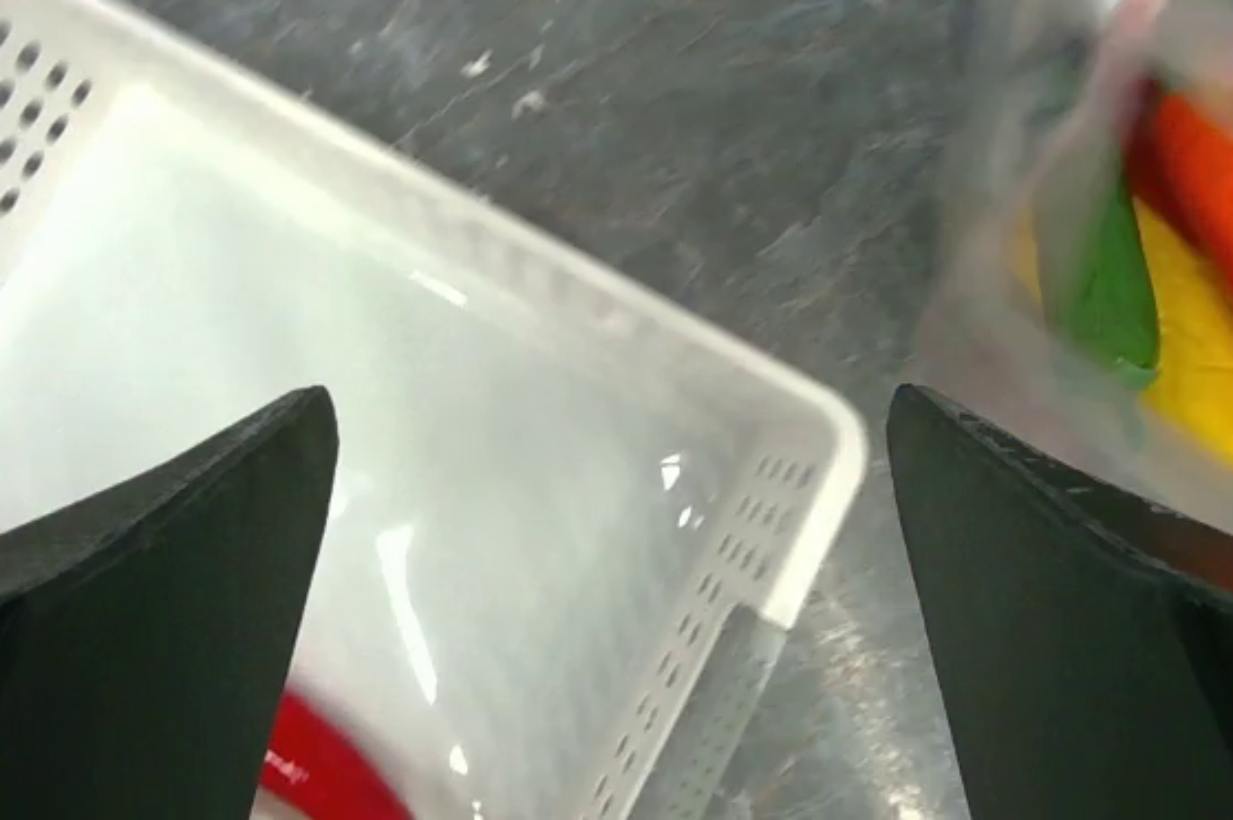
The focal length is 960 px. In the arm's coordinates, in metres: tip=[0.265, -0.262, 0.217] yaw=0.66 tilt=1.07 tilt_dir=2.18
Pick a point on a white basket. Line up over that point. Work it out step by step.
White basket: pixel (177, 256)
Going straight down, the gripper lands at: (570, 445)
Gap right in the picture ≈ -0.142 m
Gap up in the picture ≈ 0.067 m
Picture right, in the arm's axes = (cos(yaw), sin(yaw)) = (cos(0.66), sin(0.66)) = (0.790, 0.613)
Picture up, in the arm's axes = (-sin(yaw), cos(yaw)) = (-0.613, 0.790)
Move = gap right × picture right + gap up × picture up = -0.142 × (0.790, 0.613) + 0.067 × (-0.613, 0.790) = (-0.153, -0.034) m
Target = tip + move = (0.265, -0.262) + (-0.153, -0.034) = (0.112, -0.296) m
Distance to move = √((-0.153)² + (-0.034)²) = 0.157 m
Lined up before the move (within 0.02 m)? 0.157 ≥ 0.02, so no
